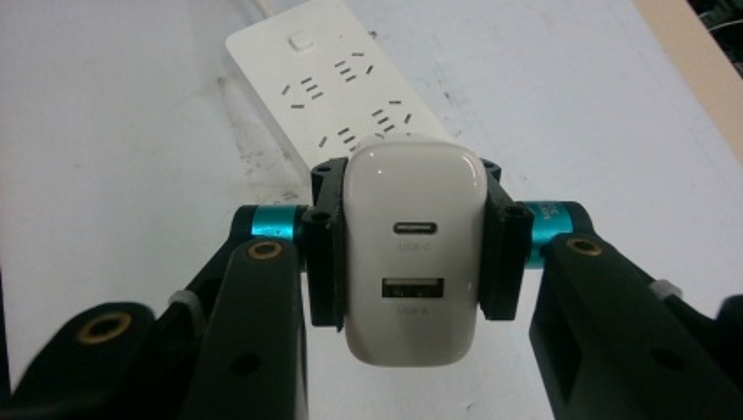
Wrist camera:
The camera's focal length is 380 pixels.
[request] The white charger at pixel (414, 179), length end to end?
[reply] 59mm
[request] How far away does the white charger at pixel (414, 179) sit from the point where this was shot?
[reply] 91mm
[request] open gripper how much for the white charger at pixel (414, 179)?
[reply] 33mm
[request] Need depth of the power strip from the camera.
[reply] 237mm
